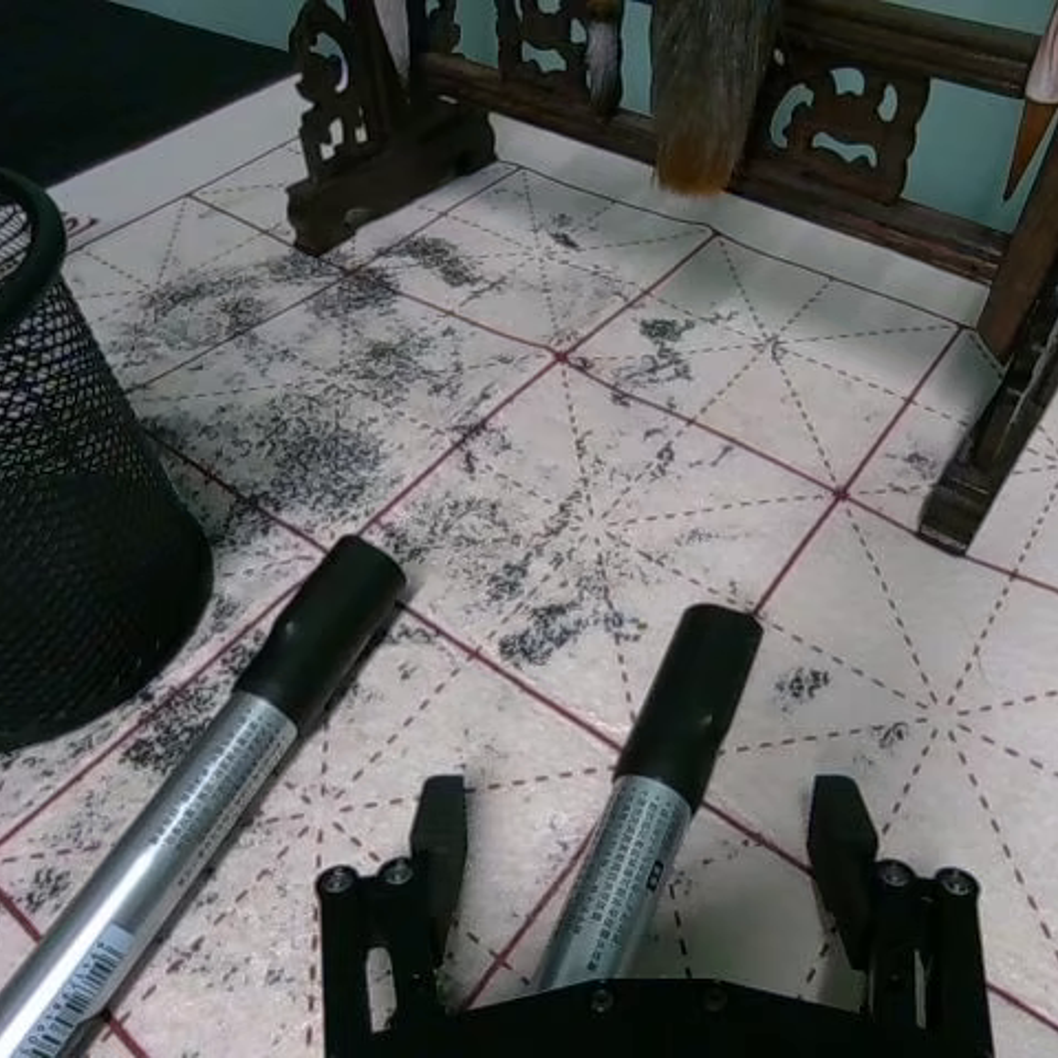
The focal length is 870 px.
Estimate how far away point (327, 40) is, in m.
0.309
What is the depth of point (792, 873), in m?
0.177
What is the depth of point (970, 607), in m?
0.220
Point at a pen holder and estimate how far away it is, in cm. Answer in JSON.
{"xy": [9, 463], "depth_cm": 15.8}
